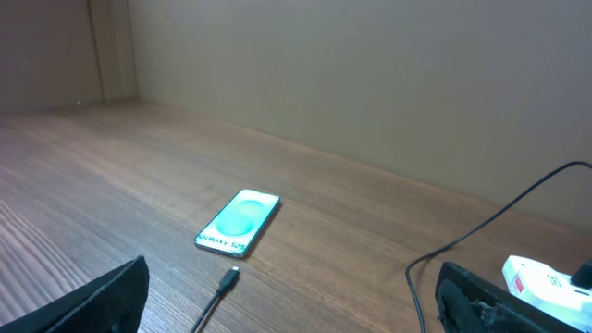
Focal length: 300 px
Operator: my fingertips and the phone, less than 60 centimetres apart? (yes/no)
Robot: Yes.
